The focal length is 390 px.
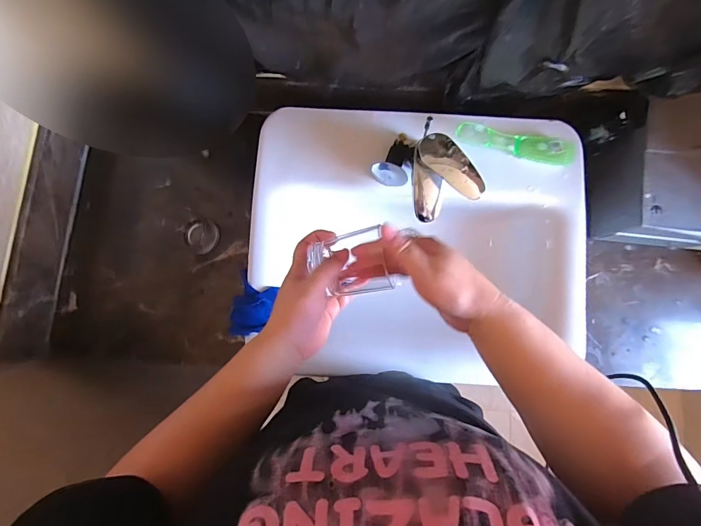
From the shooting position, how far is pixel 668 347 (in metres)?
0.738

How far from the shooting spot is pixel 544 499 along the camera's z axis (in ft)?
0.723

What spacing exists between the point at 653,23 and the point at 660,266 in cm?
48.4

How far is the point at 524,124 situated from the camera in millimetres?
669

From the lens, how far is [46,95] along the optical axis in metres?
0.649

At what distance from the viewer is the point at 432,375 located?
0.591 meters

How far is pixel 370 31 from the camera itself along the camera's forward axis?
0.483 metres

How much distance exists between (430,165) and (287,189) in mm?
251

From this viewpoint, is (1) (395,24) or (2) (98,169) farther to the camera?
(2) (98,169)

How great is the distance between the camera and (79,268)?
0.751m

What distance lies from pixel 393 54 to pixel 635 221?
46.4cm

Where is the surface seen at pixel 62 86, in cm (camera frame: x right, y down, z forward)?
(-48.7, -29.8, 66.1)

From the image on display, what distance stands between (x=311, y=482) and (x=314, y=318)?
0.192m

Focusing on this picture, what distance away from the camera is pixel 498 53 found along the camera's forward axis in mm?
496

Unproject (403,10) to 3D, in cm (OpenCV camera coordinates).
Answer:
(5.8, -27.8, 43.1)

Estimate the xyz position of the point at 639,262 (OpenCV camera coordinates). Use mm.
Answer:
(556, -2, 753)

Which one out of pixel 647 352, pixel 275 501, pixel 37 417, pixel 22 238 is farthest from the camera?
pixel 647 352

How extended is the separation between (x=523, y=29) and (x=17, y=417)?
2.801ft

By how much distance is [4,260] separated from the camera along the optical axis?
623 millimetres

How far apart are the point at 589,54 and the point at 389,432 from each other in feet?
1.605

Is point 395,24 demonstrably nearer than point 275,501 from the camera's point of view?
No

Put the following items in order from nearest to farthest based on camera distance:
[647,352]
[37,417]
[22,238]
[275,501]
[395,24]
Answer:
[275,501]
[395,24]
[37,417]
[22,238]
[647,352]

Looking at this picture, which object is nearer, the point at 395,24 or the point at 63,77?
the point at 395,24
